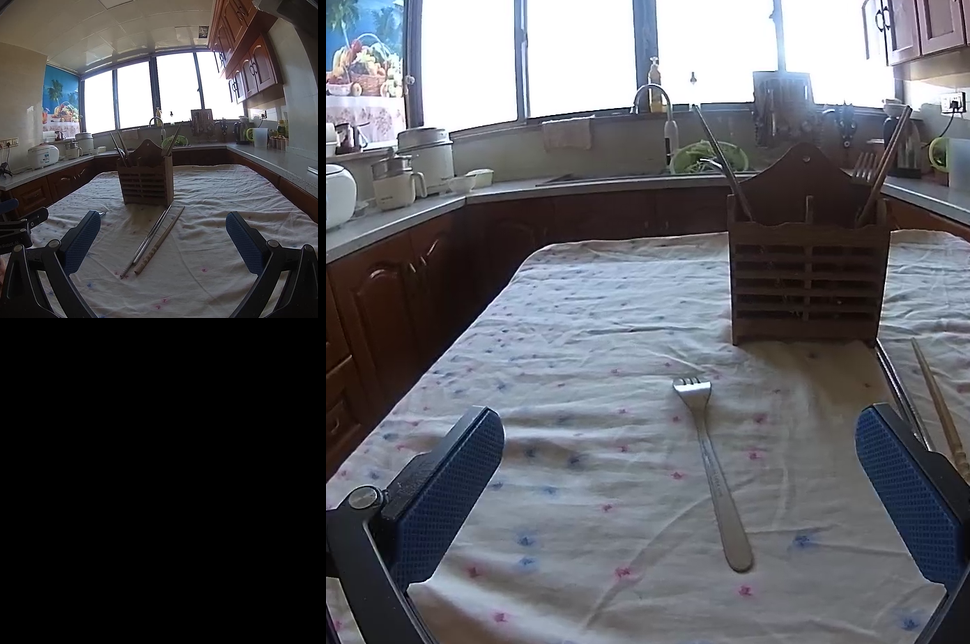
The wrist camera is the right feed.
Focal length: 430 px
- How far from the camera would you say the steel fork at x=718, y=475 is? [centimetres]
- 24.7 cm
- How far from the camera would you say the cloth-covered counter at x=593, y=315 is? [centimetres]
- 48.4 cm
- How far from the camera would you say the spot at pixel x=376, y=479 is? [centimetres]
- 24.2 cm
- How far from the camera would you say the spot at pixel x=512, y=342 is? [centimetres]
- 43.3 cm
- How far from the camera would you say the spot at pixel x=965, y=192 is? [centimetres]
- 93.4 cm
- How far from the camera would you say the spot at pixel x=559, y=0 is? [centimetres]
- 173.6 cm
